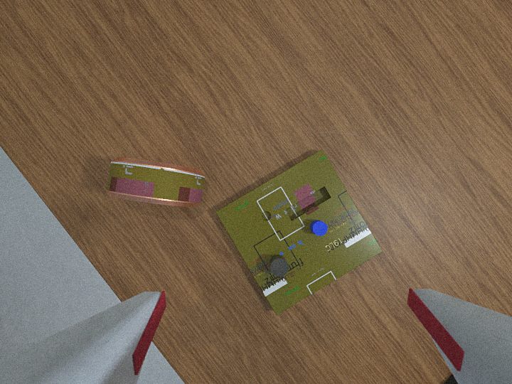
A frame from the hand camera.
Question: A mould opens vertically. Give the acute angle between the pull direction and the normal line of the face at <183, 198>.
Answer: Approximately 49°.

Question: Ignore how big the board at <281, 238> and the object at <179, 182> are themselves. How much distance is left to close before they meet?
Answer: Approximately 20 millimeters.

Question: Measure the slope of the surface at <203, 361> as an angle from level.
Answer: Approximately 0°.

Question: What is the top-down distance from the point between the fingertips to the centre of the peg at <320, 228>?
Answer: Approximately 57 millimeters.

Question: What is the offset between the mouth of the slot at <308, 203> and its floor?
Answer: Approximately 11 millimeters.

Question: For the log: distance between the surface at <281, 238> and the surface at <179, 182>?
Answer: Approximately 123 millimeters.

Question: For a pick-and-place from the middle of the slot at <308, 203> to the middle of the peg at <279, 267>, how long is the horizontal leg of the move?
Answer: Approximately 69 millimeters.

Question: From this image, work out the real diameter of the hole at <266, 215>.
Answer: Approximately 10 millimeters.

